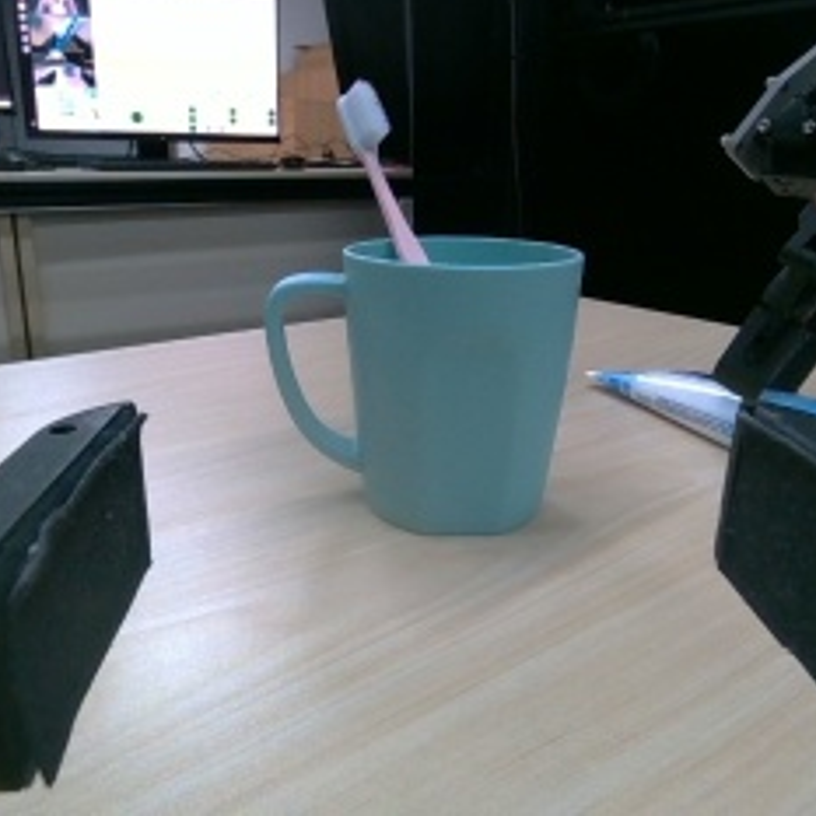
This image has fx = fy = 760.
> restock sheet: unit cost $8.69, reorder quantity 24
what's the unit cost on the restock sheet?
The unit cost is $8.69.
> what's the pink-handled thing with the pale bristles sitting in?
the teal mug
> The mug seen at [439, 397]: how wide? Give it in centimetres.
11.0 cm
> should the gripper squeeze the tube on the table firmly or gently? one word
gently
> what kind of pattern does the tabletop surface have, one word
woodgrain
